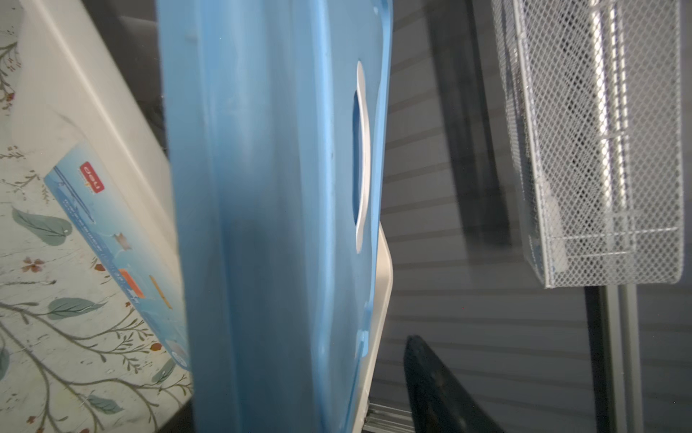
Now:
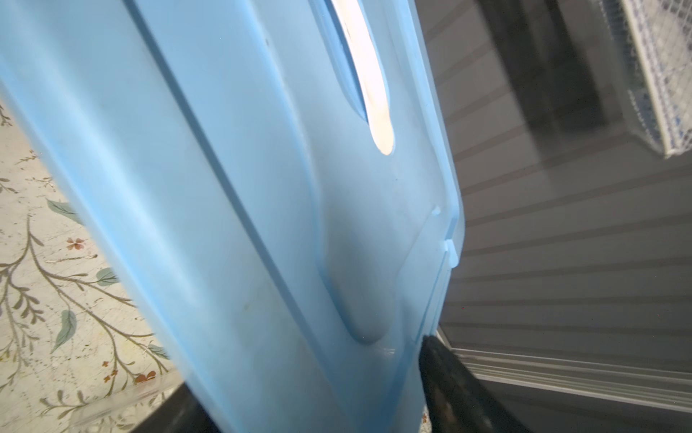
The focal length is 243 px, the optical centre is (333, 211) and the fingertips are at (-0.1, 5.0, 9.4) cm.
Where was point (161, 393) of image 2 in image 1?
out of view
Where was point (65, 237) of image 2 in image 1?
[22, 256]
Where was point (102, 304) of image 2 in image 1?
[47, 341]
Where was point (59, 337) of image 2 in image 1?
out of view
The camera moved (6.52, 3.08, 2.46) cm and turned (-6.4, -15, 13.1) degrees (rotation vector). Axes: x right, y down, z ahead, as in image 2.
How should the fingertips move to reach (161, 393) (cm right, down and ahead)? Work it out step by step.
Same point in image 1: out of view, so can't triangulate
Depth ≈ 21.5 cm
Right of the camera ≈ -15.2 cm
Down from the camera ≈ 15.2 cm
Offset = (right, down, depth) − fingertips = (-15.2, 15.2, 21.5) − (-0.1, 5.0, 9.4) = (-15.1, 10.2, 12.1) cm
Is that point where the fingertips would close? no
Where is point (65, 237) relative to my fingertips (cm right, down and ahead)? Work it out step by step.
Same point in image 1: (22, 256)
Lens distortion: small
With the camera's turn undone = (22, 256) rotated by (6.4, 15, -13.1) degrees = (164, 268)
Parallax in x = 164 − 65 = 99 px
Pixels from centre = 164 − 333 = -169 px
Depth = (focal length × move right − pixels from centre × move ahead) ÷ parallax = (243 × 6.52 − (-169) × 2.46) ÷ 99 = (1584.36 − (-415.74)) ÷ 99 = 2000.1 ÷ 99 = 20.2 cm
Right of the camera = (x − centre x) × depth ÷ focal length = (65 − 333) × 20.2 ÷ 243 = -22.3 cm
Down from the camera = (y − centre y) × depth ÷ focal length = (237 − 211) × 20.2 ÷ 243 = 2.2 cm
Offset = (right, down, depth) − fingertips = (-22.3, 2.2, 20.2) − (-0.1, 5.0, 9.4) = (-22.2, -2.8, 10.8) cm
Is that point where the fingertips would close? no
